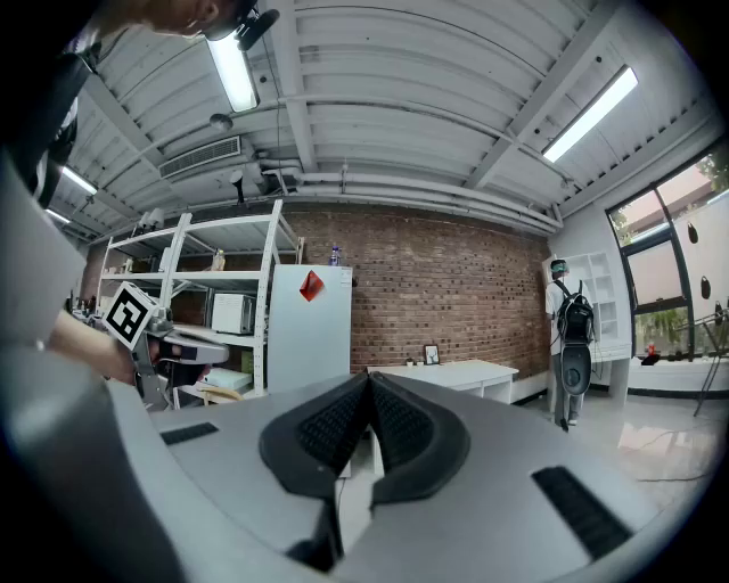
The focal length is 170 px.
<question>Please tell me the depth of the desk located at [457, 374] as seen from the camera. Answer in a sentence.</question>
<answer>The desk located at [457, 374] lies at roughly 123.4 centimetres from the camera.</answer>
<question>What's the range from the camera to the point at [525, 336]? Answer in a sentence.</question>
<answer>Relative to the camera, the point at [525, 336] sits at a depth of 180.9 centimetres.</answer>
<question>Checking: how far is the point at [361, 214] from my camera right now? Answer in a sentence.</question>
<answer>From the lens, the point at [361, 214] is about 187.8 centimetres away.</answer>
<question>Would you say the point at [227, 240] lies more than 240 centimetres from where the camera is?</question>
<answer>no</answer>
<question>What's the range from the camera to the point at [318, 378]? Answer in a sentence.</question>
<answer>Along the camera's viewing axis, the point at [318, 378] is 95.7 centimetres out.</answer>
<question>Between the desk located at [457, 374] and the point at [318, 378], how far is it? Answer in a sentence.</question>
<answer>Taking depth into account, the point at [318, 378] and the desk located at [457, 374] are 105.7 centimetres apart.</answer>
